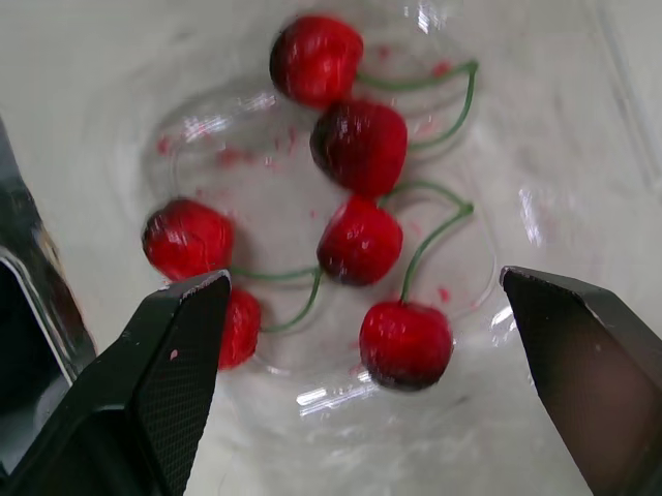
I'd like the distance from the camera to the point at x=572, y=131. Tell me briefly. I'd estimate 5.2 inches.
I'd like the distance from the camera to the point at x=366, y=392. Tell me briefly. I'd estimate 5.8 inches.
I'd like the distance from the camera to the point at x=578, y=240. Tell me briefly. I'd estimate 5.3 inches.
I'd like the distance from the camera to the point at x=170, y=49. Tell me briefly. I'd estimate 5.3 inches.
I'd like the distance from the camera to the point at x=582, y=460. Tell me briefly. I'd estimate 2.8 inches.
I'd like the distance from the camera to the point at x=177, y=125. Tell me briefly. I'd estimate 5.6 inches.
